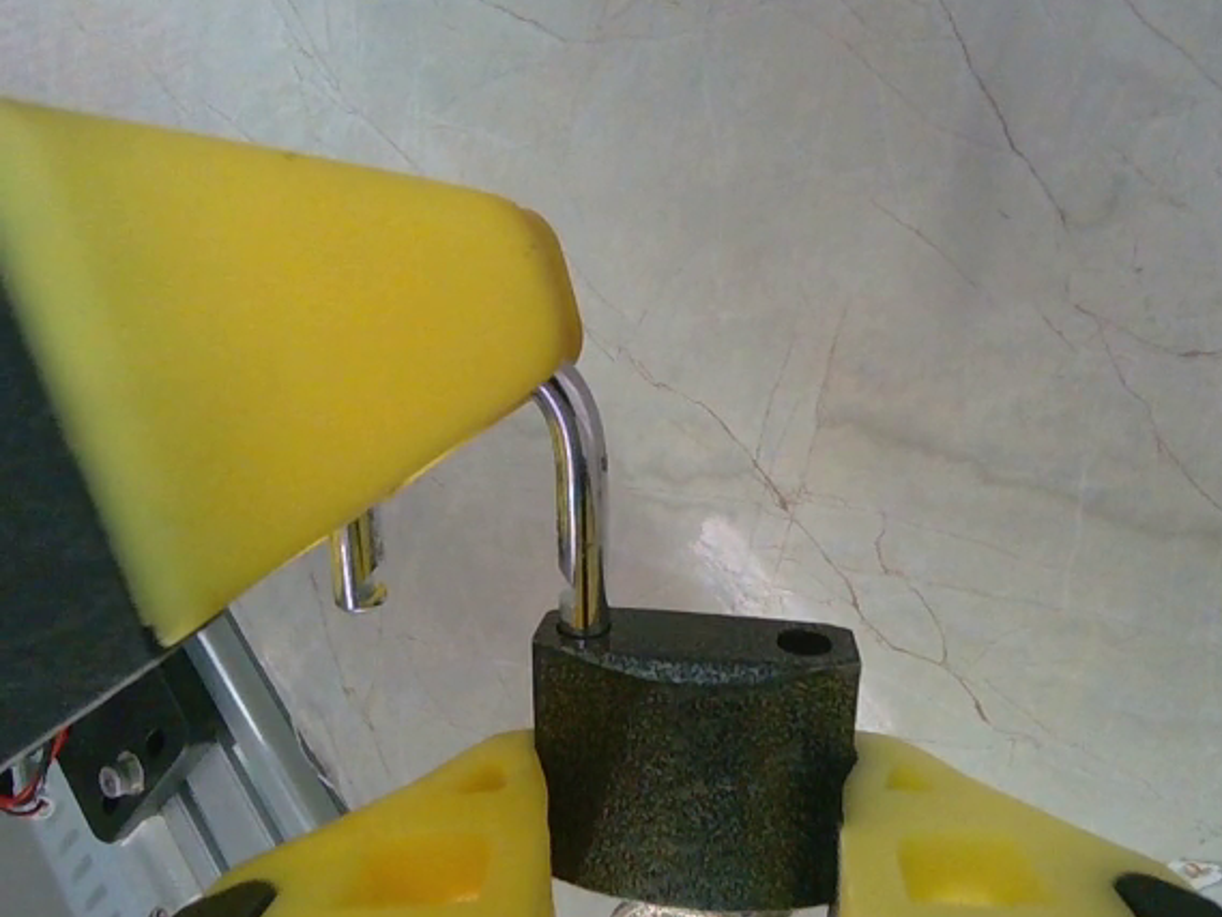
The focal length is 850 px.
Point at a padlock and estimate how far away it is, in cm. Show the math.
Location: (684, 716)
Endpoints: (533, 637), (853, 640)
Apparent size = sqrt((853 - 533)^2 + (640 - 637)^2) = 320 px
Physical size: about 3.1 cm
Depth = focal length * physical size / apparent size = 850 * 3.1 / 320 = 8.2 cm
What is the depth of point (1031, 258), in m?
0.14
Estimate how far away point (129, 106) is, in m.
0.25
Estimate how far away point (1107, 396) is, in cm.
13.3
